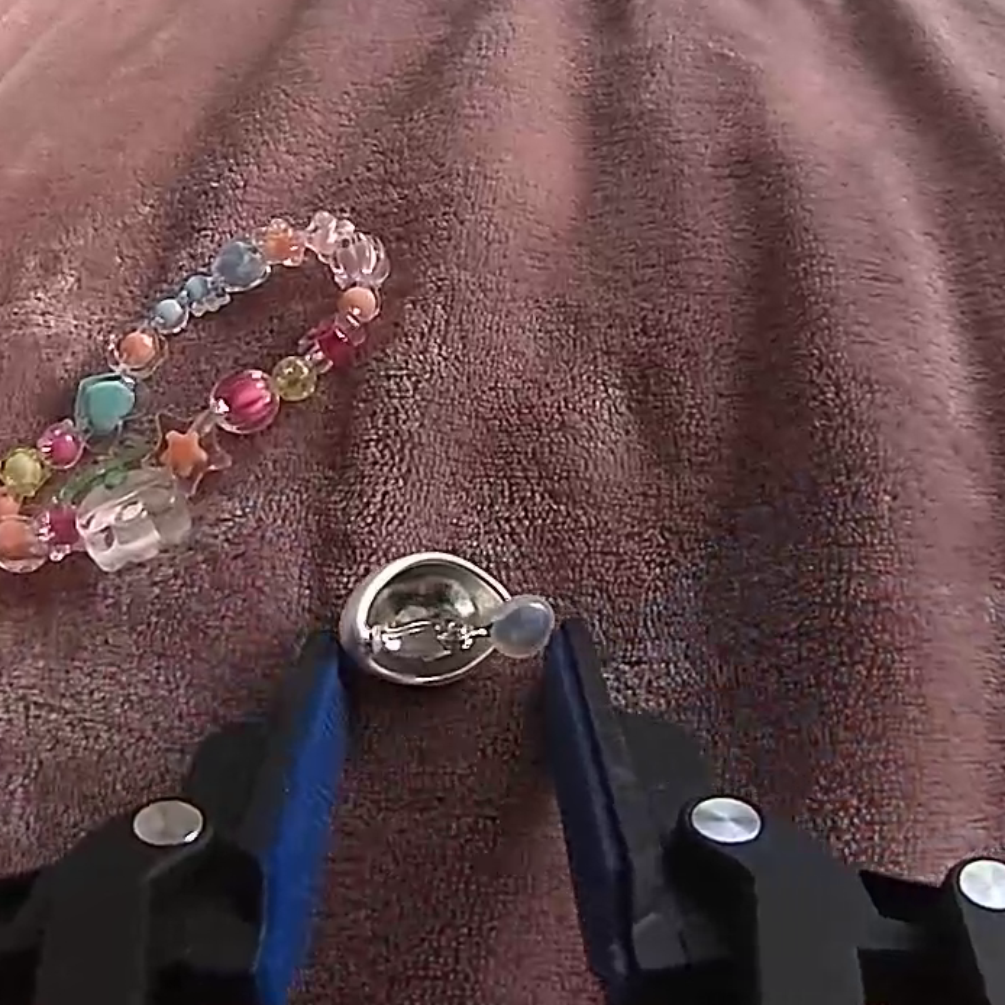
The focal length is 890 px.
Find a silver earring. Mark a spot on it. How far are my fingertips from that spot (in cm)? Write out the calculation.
Where the fingertips would meet: at (456, 671), depth ≈ 12.9 cm
Silver earring: at (430, 640), depth ≈ 12.0 cm
Ahead = object depth − fingertip depth = 12.0 − 12.9 = -0.9 cm
Right of the fingertips ≈ -0.4 cm
Down from the fingertips ≈ -0.7 cm
Straight-line distance = √(ahead² + right² + down²) = √((-0.9)² + (-0.4)² + (-0.7)²) = 1.2 cm
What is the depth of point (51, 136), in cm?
22.4
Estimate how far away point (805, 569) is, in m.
0.12
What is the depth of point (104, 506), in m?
0.14
